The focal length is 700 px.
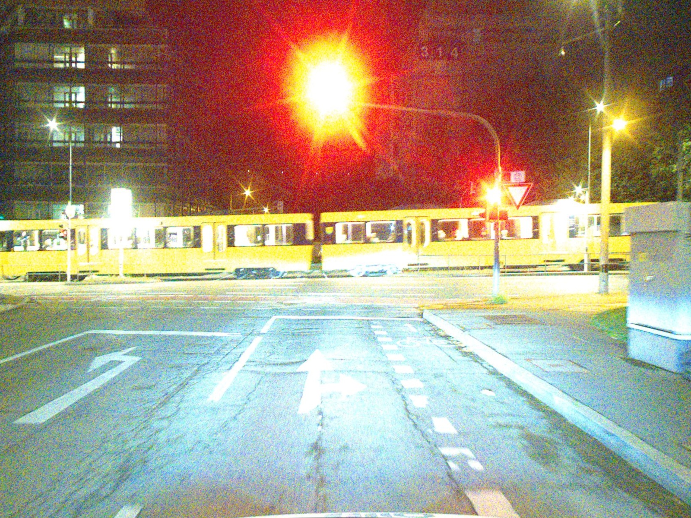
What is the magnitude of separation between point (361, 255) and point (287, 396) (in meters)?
30.8

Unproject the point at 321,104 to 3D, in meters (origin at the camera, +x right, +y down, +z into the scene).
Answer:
(-0.67, -4.22, 19.92)

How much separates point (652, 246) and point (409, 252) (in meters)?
29.1

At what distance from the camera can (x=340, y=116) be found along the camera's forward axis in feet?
65.8

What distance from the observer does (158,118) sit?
230 feet

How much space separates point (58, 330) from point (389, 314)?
7611mm

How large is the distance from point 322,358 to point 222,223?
2974cm

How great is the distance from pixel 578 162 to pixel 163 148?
4033 cm

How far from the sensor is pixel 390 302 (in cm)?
2062

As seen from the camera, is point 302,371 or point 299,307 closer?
point 302,371

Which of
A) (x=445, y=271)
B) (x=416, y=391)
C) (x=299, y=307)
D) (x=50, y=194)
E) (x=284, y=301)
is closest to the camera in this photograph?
(x=416, y=391)

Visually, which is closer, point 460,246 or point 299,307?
point 299,307

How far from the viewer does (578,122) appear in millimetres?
60619

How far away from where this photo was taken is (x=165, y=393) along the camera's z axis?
7.23 metres

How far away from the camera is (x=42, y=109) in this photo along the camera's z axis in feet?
233

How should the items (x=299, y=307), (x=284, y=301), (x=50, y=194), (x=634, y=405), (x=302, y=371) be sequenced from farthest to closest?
1. (x=50, y=194)
2. (x=284, y=301)
3. (x=299, y=307)
4. (x=302, y=371)
5. (x=634, y=405)

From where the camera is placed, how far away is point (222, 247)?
126 ft

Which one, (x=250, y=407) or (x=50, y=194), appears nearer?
(x=250, y=407)

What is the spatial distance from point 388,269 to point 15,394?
3167cm

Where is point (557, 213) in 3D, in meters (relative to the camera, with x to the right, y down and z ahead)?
(11.32, -2.33, 37.19)

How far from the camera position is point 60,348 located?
10.3 metres

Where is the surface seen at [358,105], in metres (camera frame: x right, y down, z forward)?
(0.38, -4.28, 20.30)

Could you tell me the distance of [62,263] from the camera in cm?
3925
